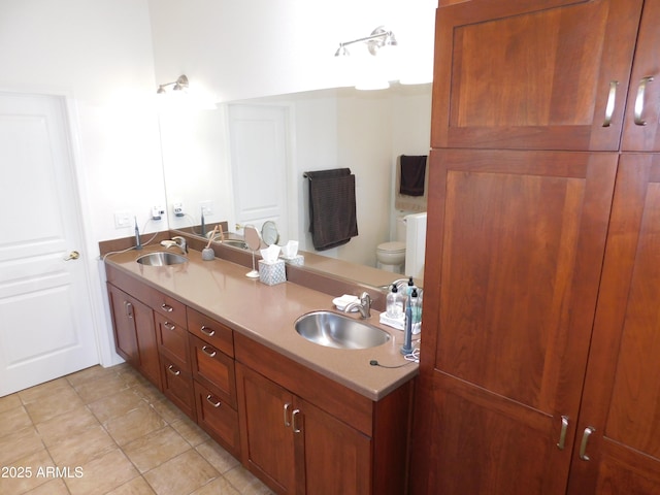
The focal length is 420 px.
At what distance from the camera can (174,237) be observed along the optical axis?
3.33 meters

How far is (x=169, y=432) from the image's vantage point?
2475 mm

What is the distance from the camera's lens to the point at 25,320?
2.86 metres

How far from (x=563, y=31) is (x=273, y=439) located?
1.77 metres

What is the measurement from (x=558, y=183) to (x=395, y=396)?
86 centimetres

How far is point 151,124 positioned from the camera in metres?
3.12

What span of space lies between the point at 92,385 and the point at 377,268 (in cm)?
228

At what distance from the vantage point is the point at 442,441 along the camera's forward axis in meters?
1.43

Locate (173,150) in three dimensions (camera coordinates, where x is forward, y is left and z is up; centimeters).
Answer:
(319, 119, 74)

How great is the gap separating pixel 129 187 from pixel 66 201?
1.36 feet

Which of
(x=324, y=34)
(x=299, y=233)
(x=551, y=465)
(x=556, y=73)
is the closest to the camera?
(x=556, y=73)

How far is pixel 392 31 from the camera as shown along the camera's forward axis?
163 cm

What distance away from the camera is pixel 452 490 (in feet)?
4.74

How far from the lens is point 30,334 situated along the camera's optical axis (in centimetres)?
289

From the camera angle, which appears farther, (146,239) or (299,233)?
(146,239)

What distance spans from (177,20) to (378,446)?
9.15 ft

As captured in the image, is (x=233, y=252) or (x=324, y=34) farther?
(x=233, y=252)

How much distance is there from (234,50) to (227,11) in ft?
0.69

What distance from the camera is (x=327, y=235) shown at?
2355 millimetres

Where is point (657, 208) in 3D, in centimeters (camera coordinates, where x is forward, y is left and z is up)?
(92, -72, 9)

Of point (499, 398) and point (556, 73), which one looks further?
point (499, 398)

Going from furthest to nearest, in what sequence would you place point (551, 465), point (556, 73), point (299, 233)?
1. point (299, 233)
2. point (551, 465)
3. point (556, 73)

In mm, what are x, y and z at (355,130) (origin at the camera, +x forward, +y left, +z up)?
(2182, -132, 610)
